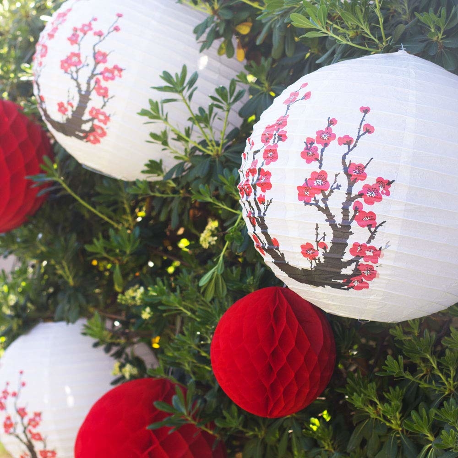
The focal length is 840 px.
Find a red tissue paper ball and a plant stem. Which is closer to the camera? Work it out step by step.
Red tissue paper ball: pixel (273, 352), depth ≈ 91.9 cm
Plant stem: pixel (86, 203), depth ≈ 127.8 cm
Compare the depths: 91.9 < 127.8
Answer: red tissue paper ball
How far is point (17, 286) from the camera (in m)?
1.461
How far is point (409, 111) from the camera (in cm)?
81.0
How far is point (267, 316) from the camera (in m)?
0.925
